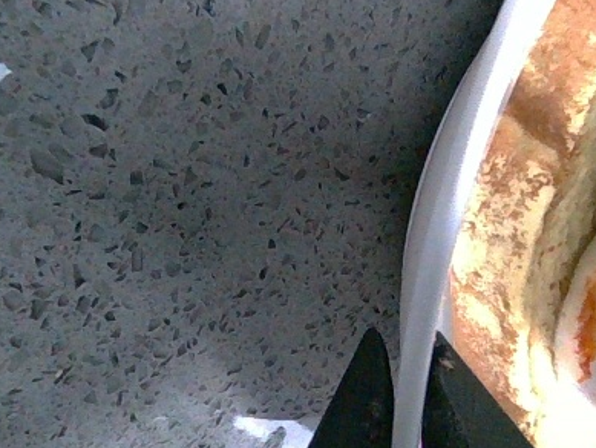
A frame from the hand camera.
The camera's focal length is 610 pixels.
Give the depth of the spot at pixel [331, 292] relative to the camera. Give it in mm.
122mm
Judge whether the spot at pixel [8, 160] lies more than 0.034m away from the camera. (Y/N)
Y
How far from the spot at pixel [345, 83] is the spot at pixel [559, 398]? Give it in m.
0.079m
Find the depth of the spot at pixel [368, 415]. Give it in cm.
7.7cm
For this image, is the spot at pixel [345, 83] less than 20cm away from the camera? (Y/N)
Y
